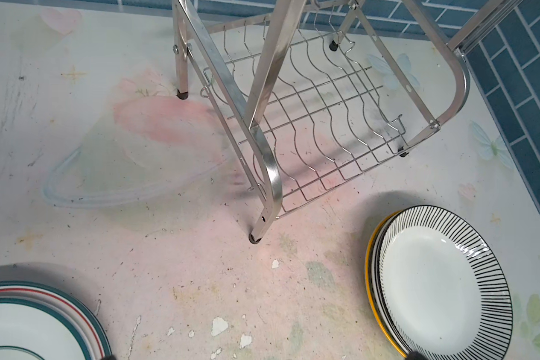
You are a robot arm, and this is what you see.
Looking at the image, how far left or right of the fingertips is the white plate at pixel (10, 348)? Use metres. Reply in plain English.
Laterally, the white plate at pixel (10, 348) lies away from the gripper tips by 0.232 metres left.
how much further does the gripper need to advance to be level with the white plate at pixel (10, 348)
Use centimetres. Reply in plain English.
The forward offset of the white plate at pixel (10, 348) from the gripper's fingertips along the approach axis is 11.5 centimetres.
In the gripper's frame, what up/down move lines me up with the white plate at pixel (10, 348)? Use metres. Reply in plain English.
The TCP, moving up or down in the tool frame to center on the white plate at pixel (10, 348), needs to go 0.150 metres down.
